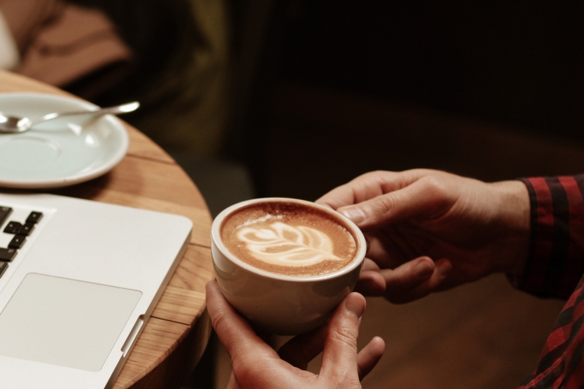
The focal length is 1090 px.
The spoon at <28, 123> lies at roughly 85.3 centimeters from the camera.
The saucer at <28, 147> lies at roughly 83.2 centimeters from the camera.
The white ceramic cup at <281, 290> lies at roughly 65.0 centimeters from the camera.
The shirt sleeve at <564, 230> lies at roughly 82.4 centimeters from the camera.
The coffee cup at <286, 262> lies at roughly 68.0 centimeters from the camera.
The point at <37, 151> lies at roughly 82.9 centimeters from the camera.
